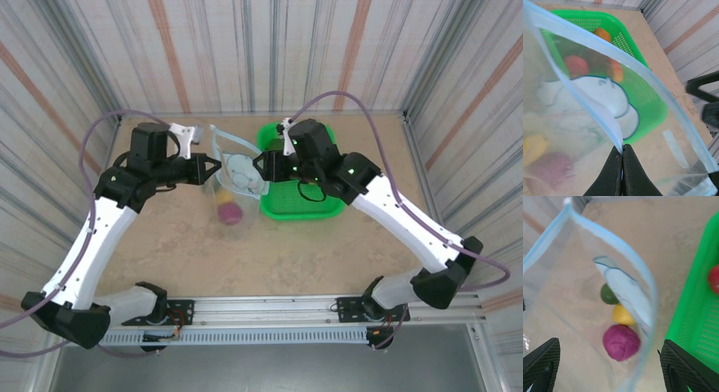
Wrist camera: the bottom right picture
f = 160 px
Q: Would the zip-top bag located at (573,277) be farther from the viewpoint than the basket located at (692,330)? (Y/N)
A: Y
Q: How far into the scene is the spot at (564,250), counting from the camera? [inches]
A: 26.3
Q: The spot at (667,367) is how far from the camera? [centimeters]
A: 8.6
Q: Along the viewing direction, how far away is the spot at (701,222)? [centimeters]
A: 45.4
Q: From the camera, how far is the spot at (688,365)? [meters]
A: 0.069
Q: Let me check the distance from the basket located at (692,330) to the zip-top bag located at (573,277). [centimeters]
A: 42.8
